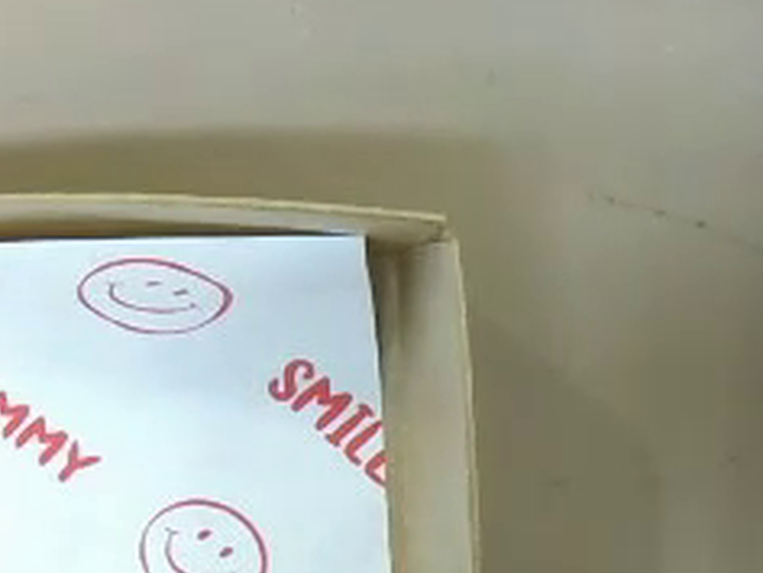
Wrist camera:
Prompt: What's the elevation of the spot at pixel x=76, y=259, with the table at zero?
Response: 1.8 centimeters

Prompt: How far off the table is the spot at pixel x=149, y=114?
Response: 0.0 centimeters

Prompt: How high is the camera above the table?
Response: 14.2 centimeters

